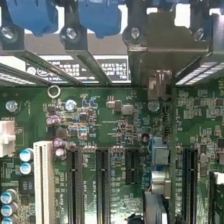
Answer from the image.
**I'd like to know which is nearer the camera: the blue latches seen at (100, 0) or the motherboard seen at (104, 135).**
Of the blue latches seen at (100, 0) and the motherboard seen at (104, 135), the shallower in depth is the blue latches.

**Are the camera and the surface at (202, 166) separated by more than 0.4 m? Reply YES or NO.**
NO

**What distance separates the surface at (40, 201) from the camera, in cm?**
Looking through the camera, the surface at (40, 201) is about 19.5 cm away.

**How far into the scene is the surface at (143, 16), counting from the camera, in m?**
From the lens, the surface at (143, 16) is about 0.092 m away.

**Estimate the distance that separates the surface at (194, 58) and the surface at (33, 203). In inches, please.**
The estimated distance from the surface at (33, 203) to the surface at (194, 58) is 6.2 in.

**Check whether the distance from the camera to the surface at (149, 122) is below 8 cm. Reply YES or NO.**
NO

